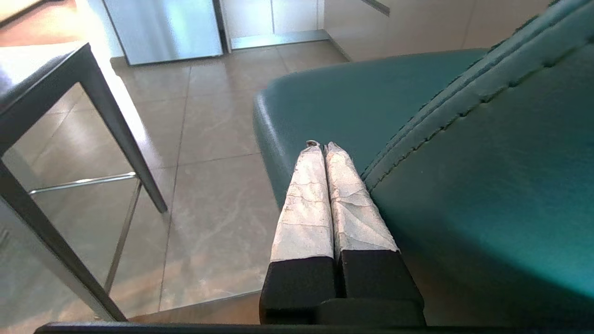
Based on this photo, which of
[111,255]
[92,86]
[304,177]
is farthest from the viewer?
[111,255]

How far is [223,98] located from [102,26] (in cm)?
98.9

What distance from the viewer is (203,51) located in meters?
2.044

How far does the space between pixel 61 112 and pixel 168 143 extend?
76.6 centimetres

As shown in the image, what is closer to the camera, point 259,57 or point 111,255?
point 111,255

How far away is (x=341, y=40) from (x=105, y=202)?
1546 mm

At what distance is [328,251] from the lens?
84 mm

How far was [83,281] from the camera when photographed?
564 millimetres

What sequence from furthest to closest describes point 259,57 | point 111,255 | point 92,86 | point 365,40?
point 259,57, point 365,40, point 111,255, point 92,86

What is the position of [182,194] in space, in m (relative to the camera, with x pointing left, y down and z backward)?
(0.434, 0.090, -1.112)

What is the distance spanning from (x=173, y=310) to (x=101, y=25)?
74.91 inches

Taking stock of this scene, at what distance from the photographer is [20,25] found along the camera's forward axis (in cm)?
282.1

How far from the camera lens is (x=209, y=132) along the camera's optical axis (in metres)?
1.413

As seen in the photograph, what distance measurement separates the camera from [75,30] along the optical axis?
268.8 centimetres

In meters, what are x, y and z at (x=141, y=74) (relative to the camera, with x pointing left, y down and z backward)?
(1.026, -0.622, -1.934)

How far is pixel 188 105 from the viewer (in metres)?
1.611

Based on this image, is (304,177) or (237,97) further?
(237,97)

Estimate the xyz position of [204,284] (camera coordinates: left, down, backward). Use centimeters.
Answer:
(26.7, 32.3, -84.0)

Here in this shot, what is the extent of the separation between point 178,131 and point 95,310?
0.955 metres

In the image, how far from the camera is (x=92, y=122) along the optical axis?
1.507m

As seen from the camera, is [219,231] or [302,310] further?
[219,231]

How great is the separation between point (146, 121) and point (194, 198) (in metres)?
0.669

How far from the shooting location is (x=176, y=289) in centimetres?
83.1
